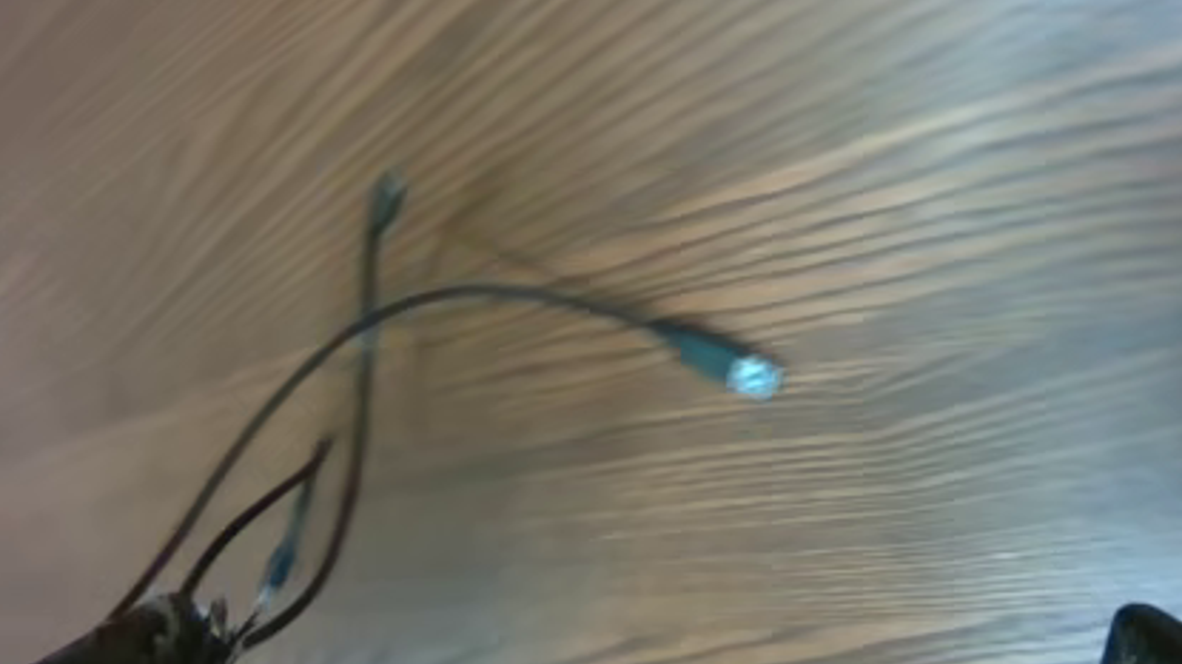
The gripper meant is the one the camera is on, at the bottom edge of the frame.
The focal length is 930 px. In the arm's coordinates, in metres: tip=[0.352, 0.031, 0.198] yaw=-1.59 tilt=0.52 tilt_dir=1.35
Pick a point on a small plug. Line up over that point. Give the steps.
Small plug: pixel (710, 351)
Going straight down, the gripper lands at: (1029, 227)
Gap right in the image ≈ -0.103 m
Gap up in the image ≈ -0.059 m
Image right, in the arm's axes = (cos(yaw), sin(yaw)) = (cos(-1.59), sin(-1.59)) = (-0.019, -1.000)
Image up, in the arm's axes = (-sin(yaw), cos(yaw)) = (1.000, -0.019)
Move = gap right × image right + gap up × image up = -0.103 × (-0.019, -1.000) + (-0.059) × (1.000, -0.019) = (-0.057, 0.104) m
New position = tip + move = (0.352, 0.031) + (-0.057, 0.104) = (0.295, 0.135) m
Distance to move = √((-0.057)² + 0.104²) = 0.119 m
Already lined up (within 0.02 m)? 0.119 ≥ 0.02, so no
